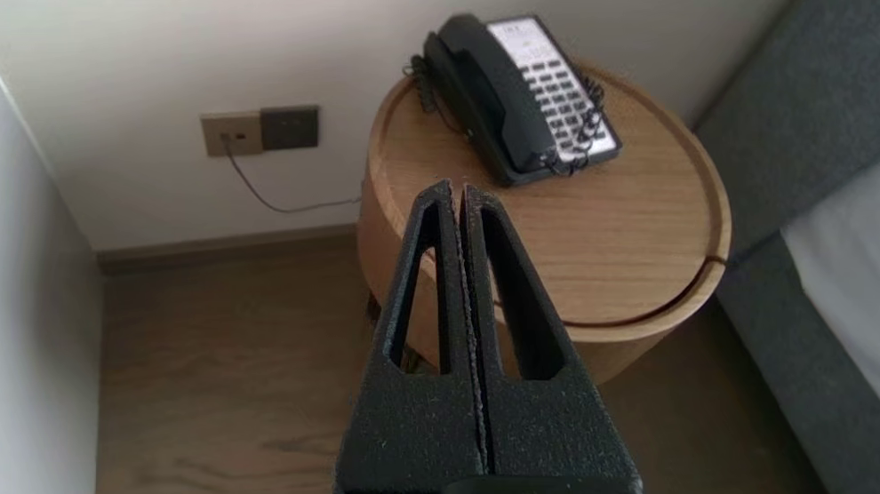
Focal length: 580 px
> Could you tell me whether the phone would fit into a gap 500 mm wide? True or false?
true
